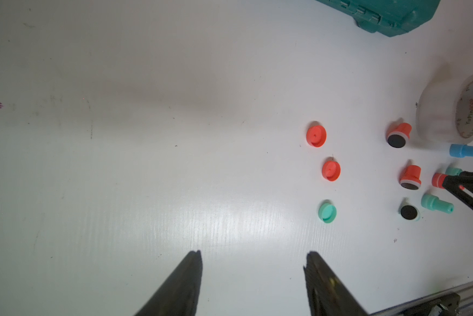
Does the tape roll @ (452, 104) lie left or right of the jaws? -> Right
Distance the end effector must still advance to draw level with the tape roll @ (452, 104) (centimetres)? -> 20.5cm
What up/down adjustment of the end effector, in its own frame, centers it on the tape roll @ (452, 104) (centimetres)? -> Up: 3.4cm
